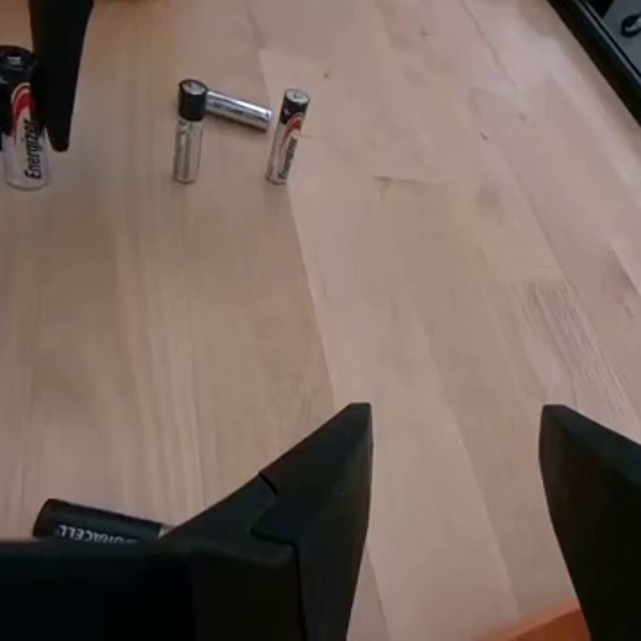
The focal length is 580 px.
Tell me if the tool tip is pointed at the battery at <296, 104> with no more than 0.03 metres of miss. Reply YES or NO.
NO
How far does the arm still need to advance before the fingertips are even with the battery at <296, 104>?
Around 14.3 centimetres
